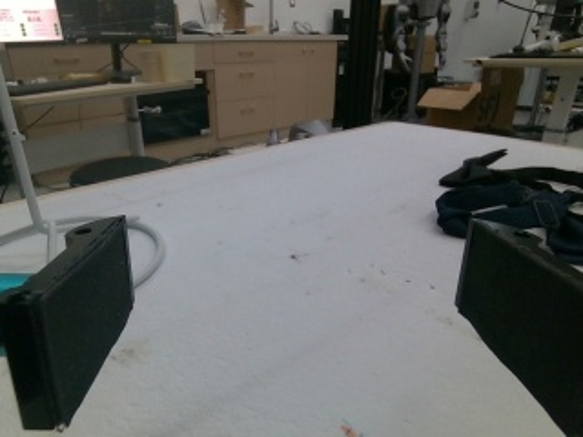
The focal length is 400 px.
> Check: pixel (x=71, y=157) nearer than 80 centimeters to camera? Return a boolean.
false
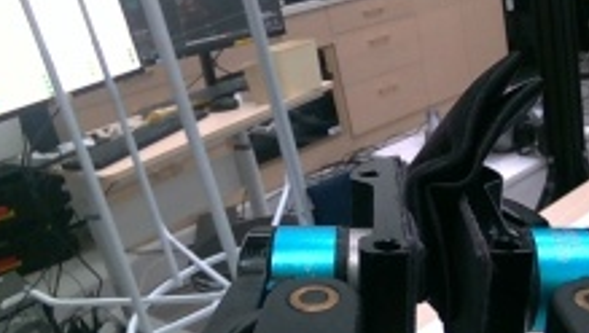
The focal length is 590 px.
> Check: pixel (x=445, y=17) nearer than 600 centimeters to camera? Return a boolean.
true
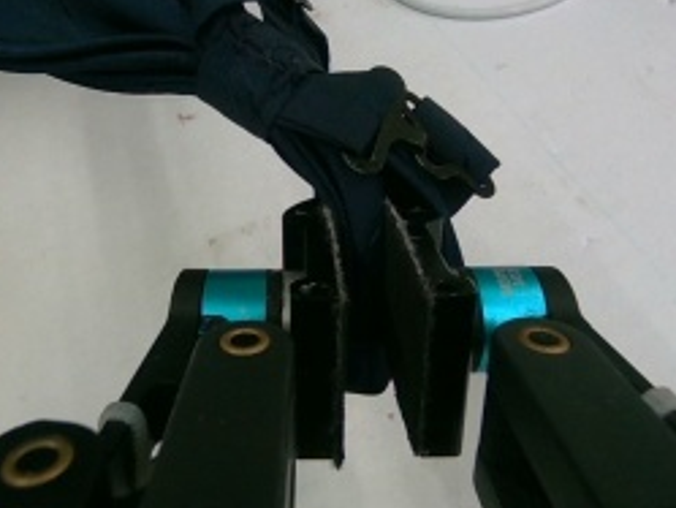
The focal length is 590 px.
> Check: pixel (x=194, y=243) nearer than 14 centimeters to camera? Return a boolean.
false
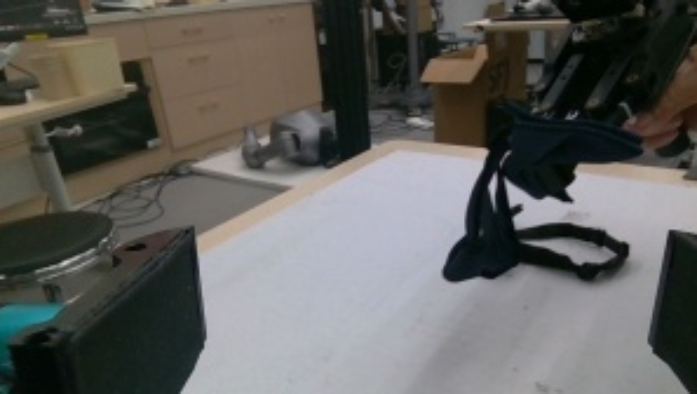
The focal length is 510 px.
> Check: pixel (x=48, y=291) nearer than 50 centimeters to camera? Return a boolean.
false
